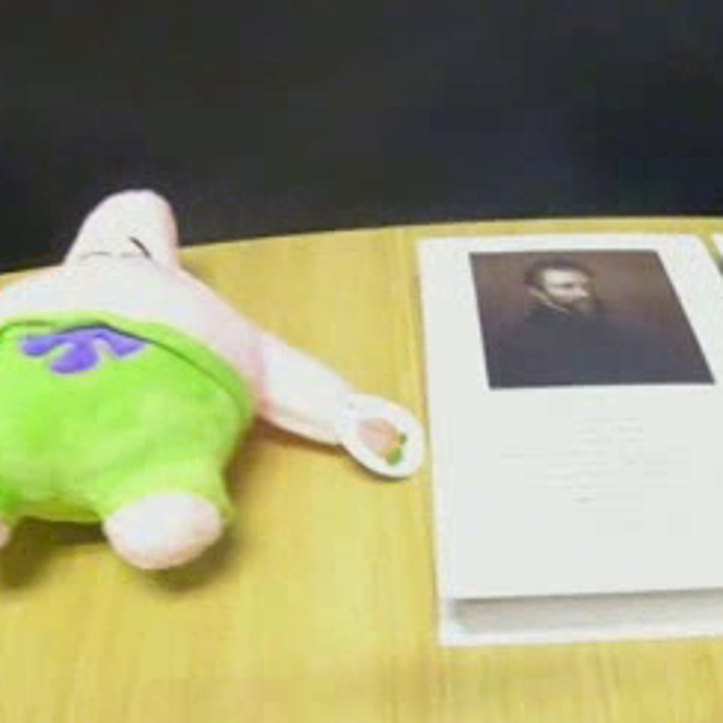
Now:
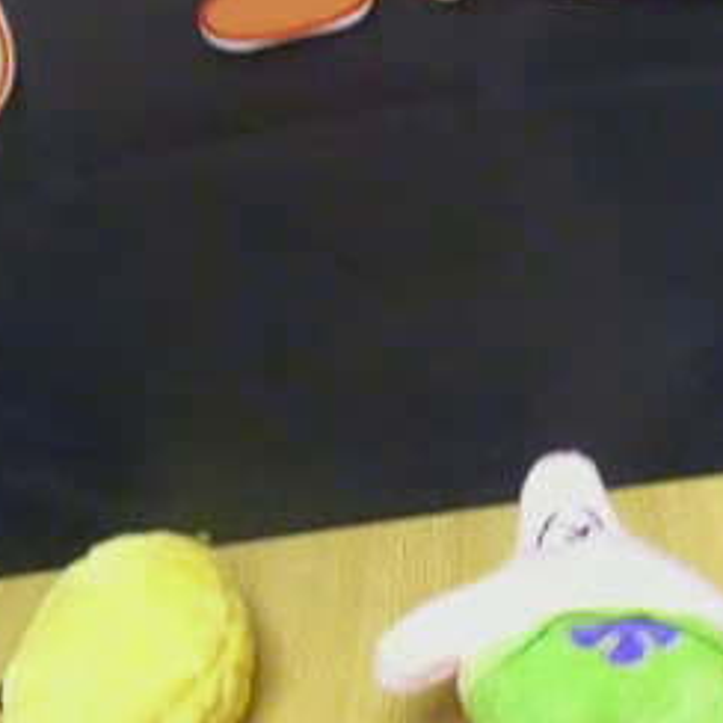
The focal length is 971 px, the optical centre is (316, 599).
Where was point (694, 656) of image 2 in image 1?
[160, 370]
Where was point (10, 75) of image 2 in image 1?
out of view
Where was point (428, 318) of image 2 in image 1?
[39, 78]
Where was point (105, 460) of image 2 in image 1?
out of view
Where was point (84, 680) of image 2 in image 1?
out of view
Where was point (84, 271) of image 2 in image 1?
out of view
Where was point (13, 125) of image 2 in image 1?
out of view
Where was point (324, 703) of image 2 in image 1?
out of view
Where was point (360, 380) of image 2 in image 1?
out of view
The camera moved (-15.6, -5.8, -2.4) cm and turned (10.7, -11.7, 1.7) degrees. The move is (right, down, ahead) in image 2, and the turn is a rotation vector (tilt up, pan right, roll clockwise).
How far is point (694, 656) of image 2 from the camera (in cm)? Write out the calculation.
Same point in image 1: (160, 370)
Lens distortion: too large to triangulate
Depth by eye ~ 41.3 cm
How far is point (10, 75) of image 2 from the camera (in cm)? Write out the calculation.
Same point in image 1: out of view, so can't triangulate
Depth by eye ~ 56.6 cm
